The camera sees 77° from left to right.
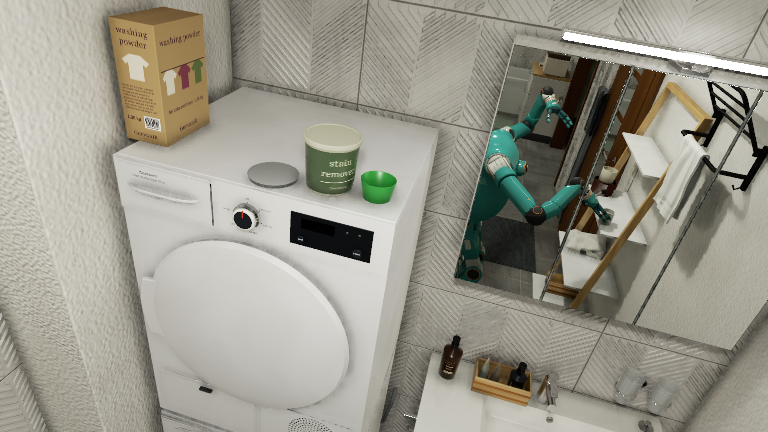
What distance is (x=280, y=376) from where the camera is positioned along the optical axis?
1.137 meters

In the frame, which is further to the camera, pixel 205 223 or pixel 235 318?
pixel 235 318

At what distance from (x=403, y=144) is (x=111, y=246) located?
2.390 ft

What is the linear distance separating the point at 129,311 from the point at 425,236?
2.823ft

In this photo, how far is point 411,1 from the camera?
120.9 centimetres

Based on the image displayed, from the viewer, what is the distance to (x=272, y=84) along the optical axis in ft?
4.646

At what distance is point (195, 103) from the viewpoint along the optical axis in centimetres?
109.4

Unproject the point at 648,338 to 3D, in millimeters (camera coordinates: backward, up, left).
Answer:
(-1514, -386, -834)

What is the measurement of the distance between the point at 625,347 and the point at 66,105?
1646 mm

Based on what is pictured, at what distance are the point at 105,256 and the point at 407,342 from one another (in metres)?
1.071

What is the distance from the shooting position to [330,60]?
4.383 feet

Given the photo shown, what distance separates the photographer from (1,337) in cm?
110.5

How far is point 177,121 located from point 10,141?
0.304 metres

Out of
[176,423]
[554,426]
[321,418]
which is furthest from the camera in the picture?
[554,426]

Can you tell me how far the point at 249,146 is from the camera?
108.9 cm

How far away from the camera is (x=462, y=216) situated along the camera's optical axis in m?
1.470

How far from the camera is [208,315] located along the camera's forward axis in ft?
3.585

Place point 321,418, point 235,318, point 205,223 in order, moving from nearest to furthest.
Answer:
point 205,223 < point 235,318 < point 321,418

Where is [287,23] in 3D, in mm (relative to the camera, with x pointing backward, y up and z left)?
(-1314, 527, 264)

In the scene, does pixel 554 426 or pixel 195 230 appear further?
pixel 554 426

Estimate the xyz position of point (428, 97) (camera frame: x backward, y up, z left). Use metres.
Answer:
(-1.315, 0.325, -0.122)

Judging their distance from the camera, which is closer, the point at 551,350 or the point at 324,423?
the point at 324,423

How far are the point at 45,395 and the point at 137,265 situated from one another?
0.457 meters
